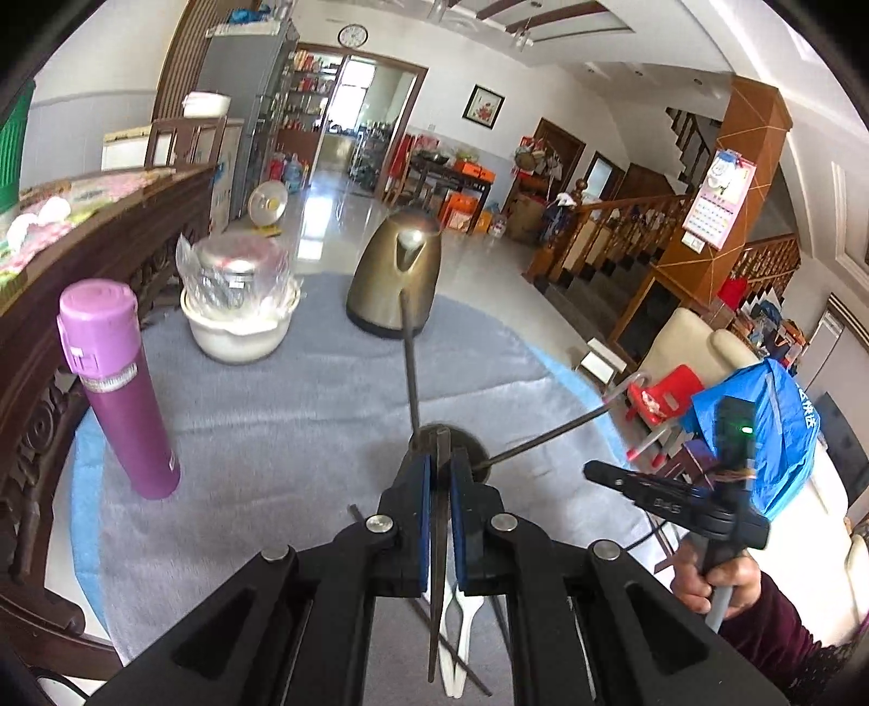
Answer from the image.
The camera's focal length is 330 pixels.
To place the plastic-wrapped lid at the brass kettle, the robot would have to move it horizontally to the right in the image.
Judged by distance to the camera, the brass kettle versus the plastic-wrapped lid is farther.
